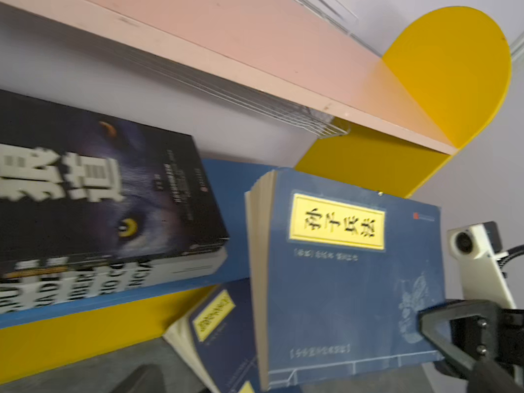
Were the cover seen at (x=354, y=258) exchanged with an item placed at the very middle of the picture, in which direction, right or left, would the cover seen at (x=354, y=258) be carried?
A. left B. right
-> A
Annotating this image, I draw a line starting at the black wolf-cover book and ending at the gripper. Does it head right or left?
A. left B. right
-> B
